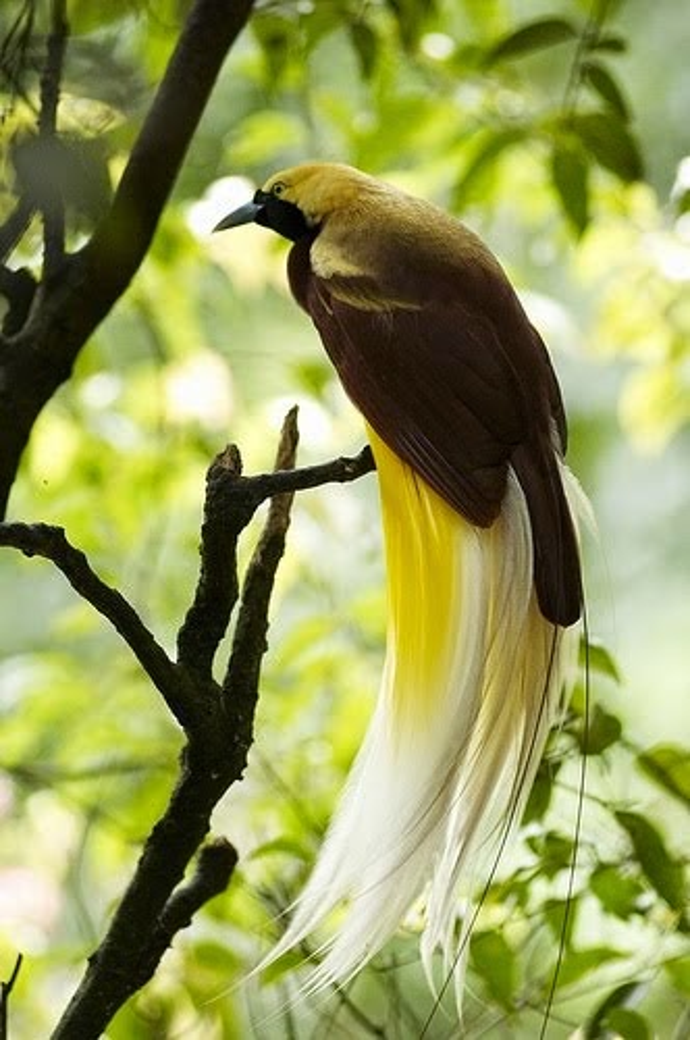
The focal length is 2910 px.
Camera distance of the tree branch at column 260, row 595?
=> Its depth is about 1.55 m.
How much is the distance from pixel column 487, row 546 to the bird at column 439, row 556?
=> Just about 0.03 m.
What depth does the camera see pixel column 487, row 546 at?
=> Pixel column 487, row 546 sits about 1.60 m away.
